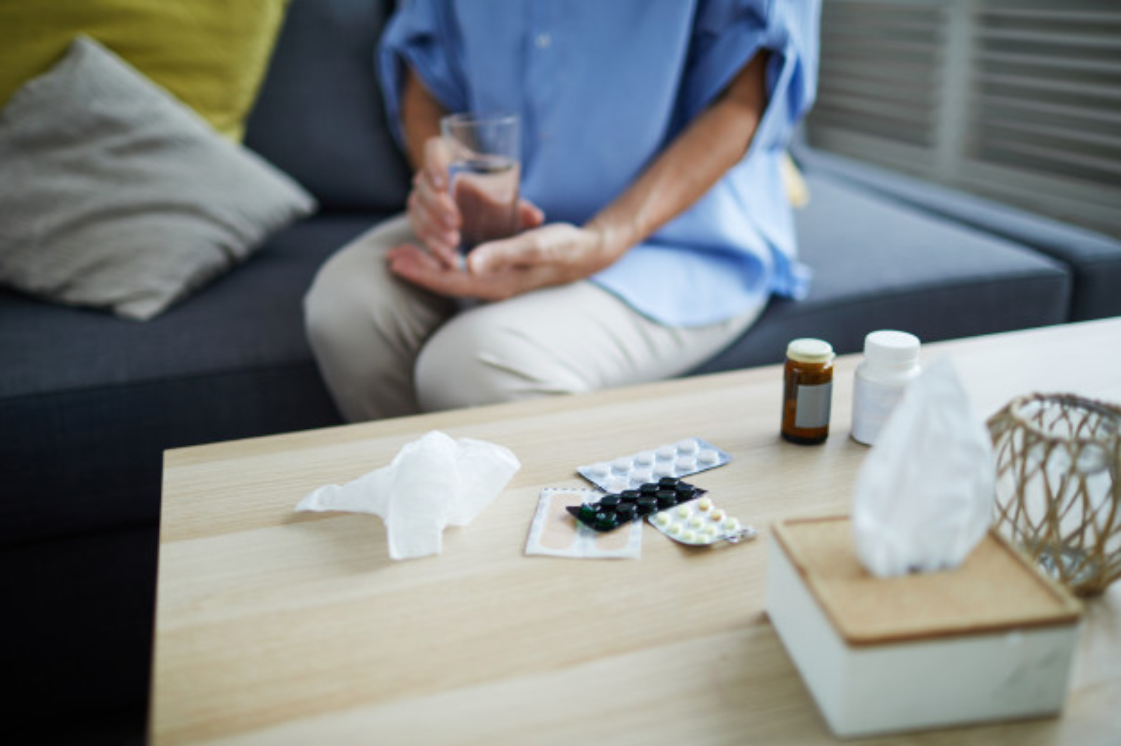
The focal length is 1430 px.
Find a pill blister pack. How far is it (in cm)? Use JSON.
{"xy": [654, 466], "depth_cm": 116.0}
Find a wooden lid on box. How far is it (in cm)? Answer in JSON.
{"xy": [921, 594], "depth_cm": 89.2}
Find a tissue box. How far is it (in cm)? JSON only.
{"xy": [917, 632], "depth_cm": 86.7}
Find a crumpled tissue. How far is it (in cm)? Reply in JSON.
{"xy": [423, 491], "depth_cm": 107.2}
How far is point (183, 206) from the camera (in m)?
1.744
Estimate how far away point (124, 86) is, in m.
1.780
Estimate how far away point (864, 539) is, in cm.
90.3
